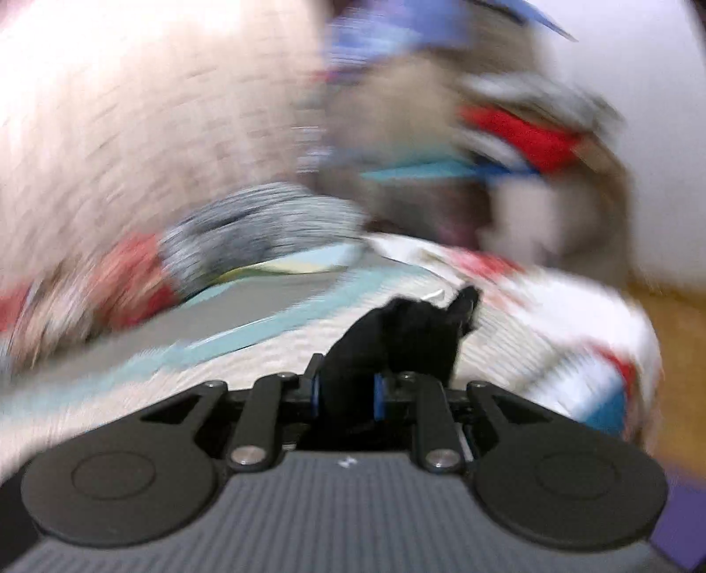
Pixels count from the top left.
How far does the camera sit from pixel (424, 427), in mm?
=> 66 millimeters.
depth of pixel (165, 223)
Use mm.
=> 1233 millimeters.
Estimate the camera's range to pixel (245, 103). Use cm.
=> 126.4 centimeters.
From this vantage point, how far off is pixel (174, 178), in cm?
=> 120.8 centimeters.
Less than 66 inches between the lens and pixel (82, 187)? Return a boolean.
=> True
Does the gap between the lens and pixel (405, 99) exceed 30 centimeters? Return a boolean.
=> True
